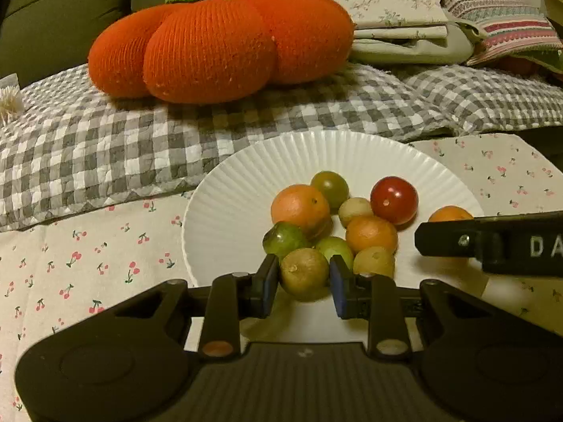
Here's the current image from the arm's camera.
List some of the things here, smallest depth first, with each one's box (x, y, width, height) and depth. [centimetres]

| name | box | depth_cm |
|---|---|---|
| small orange fruit | [428, 205, 45, 17] | 15.9 |
| green cherry tomato | [262, 222, 49, 41] | 18.1 |
| small orange fruit | [346, 216, 52, 38] | 19.1 |
| small orange fruit | [271, 184, 60, 55] | 20.1 |
| red cherry tomato | [370, 176, 48, 50] | 20.4 |
| white plate | [182, 130, 305, 212] | 20.5 |
| green cherry tomato | [311, 171, 38, 41] | 22.8 |
| folded floral fabric | [354, 25, 94, 14] | 42.8 |

